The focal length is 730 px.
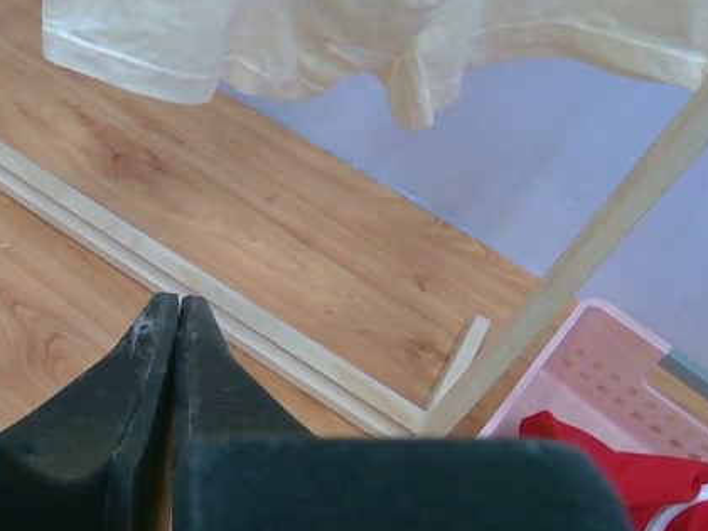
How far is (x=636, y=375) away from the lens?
1.911 ft

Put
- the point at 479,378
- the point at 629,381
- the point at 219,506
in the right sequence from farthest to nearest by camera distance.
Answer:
the point at 629,381 > the point at 479,378 > the point at 219,506

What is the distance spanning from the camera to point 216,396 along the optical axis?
3.56 inches

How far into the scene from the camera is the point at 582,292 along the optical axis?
27.13 inches

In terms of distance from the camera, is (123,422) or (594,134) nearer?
(123,422)

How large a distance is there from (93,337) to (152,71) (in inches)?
10.11

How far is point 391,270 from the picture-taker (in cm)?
64.3

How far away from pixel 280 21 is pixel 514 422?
1.190ft

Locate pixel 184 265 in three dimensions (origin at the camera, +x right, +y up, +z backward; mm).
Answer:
(-125, 0, -524)

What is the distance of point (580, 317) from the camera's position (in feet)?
1.870

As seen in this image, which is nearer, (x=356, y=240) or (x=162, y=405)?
(x=162, y=405)

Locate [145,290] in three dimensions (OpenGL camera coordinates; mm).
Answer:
(-160, -20, -543)

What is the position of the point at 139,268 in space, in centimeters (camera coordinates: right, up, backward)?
(-16.3, -0.3, -53.2)

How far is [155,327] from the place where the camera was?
11.9 centimetres

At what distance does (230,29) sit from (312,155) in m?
0.381

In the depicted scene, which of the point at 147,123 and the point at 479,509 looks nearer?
the point at 479,509

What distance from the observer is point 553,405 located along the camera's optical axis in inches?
23.80

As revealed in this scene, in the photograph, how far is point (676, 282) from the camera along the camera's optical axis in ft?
2.120

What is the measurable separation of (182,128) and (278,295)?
205mm

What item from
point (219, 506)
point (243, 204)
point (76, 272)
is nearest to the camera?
point (219, 506)

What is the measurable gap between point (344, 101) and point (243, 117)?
0.106m

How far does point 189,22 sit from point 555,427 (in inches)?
13.63

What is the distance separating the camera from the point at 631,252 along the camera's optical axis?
0.646m
